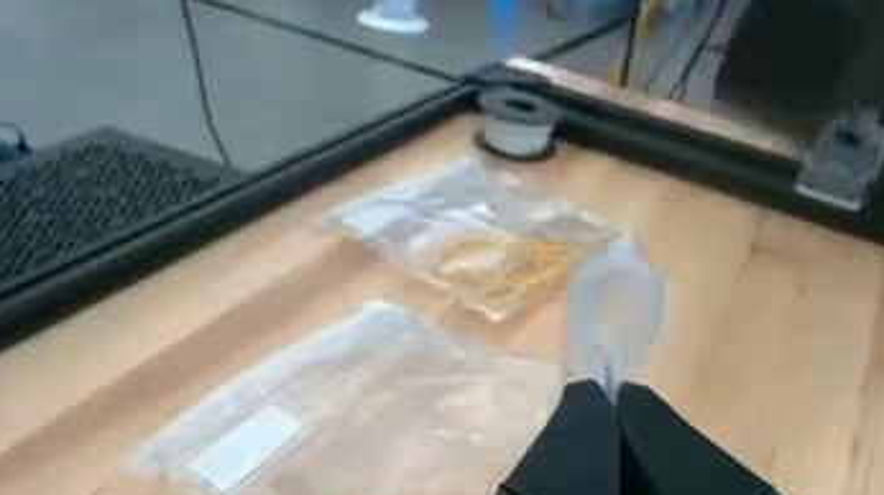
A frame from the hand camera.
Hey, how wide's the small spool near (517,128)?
Looks like 54 mm.
